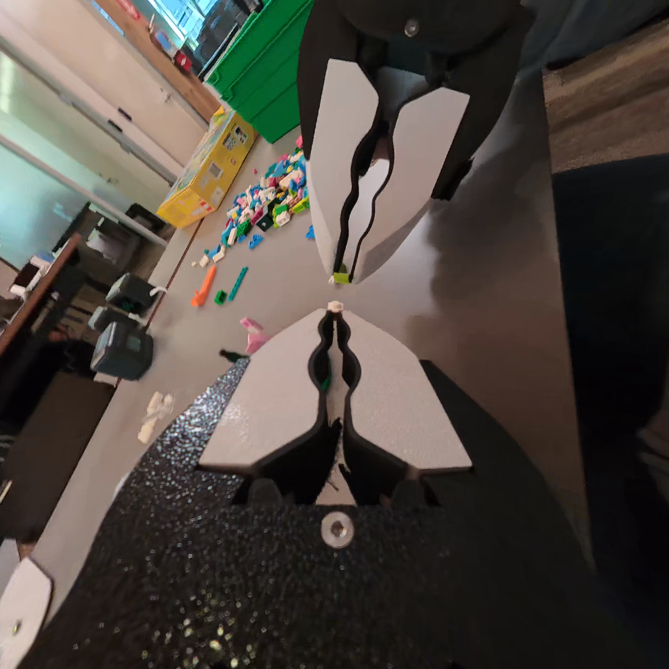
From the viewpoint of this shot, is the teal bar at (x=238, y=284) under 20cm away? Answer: No.
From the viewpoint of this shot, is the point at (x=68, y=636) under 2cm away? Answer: No.
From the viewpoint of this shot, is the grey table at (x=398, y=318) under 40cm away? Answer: Yes.
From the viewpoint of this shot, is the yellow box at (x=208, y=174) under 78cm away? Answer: Yes.
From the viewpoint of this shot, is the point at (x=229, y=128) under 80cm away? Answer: Yes.
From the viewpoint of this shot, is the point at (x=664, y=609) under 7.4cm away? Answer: No.
